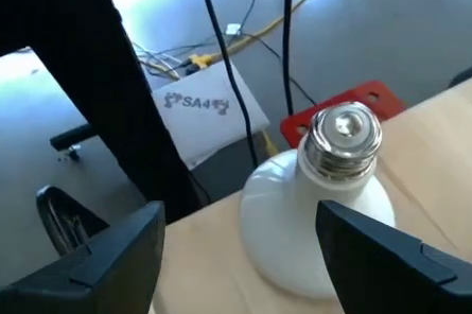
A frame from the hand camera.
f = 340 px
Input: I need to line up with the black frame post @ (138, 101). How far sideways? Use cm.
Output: 9.6cm to the left
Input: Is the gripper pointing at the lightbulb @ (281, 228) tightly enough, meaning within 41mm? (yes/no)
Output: no
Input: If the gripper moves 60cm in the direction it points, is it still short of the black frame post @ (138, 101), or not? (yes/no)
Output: no
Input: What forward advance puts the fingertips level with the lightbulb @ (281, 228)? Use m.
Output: 0.069m
